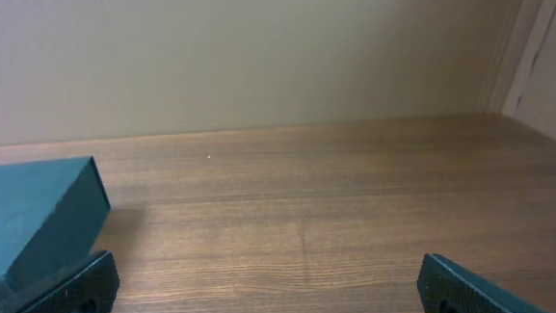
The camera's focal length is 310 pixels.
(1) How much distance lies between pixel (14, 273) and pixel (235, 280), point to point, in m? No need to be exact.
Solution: 0.18 m.
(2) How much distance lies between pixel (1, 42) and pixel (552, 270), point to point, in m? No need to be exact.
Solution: 0.83 m.
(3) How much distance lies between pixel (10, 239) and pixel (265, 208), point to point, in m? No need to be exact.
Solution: 0.26 m.
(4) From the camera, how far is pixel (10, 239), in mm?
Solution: 253 mm.
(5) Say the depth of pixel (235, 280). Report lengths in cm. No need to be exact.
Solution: 31 cm.
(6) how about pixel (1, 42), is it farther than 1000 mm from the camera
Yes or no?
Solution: No.
